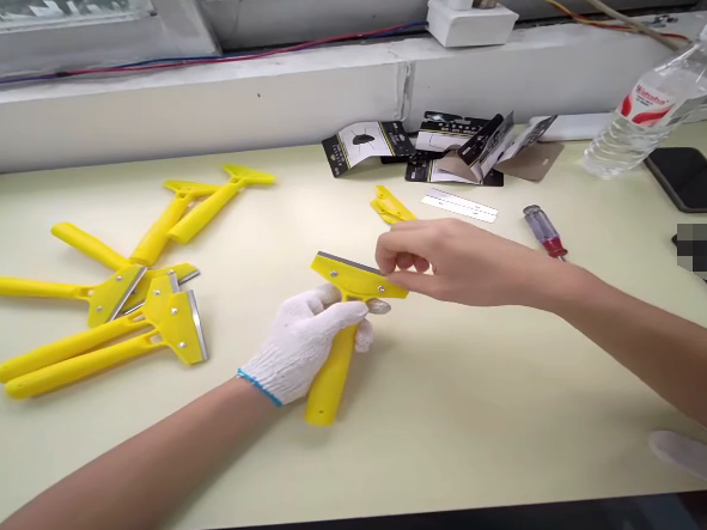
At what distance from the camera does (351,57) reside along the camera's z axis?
487mm

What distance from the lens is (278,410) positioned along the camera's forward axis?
34.2 centimetres

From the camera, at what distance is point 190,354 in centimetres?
39.6

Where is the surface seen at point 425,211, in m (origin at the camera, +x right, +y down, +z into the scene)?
(0.093, -0.091, 0.489)

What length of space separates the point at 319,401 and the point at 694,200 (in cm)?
53.6

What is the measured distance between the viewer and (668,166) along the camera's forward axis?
1.645ft

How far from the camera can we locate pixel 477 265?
26.4 centimetres

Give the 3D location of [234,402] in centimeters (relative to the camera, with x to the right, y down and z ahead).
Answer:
(-9.9, 15.2, 32.2)

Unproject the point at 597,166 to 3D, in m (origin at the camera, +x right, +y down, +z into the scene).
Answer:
(0.334, -0.179, 0.516)

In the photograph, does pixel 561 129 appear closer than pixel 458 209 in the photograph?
No

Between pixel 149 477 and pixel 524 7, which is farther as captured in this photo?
pixel 524 7

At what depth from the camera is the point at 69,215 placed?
55.0 centimetres

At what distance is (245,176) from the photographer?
1.750 ft

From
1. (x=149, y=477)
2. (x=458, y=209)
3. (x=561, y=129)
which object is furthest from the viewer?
(x=561, y=129)

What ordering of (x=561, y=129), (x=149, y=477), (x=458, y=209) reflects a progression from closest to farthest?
(x=149, y=477), (x=458, y=209), (x=561, y=129)

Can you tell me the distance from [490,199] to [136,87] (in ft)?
1.665

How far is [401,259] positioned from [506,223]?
0.207 m

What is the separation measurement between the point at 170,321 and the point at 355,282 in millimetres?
209

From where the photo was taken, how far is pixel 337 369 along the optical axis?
0.342 m

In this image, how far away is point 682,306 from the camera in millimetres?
399

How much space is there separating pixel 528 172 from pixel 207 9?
0.512m

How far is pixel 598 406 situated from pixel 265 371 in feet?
0.963
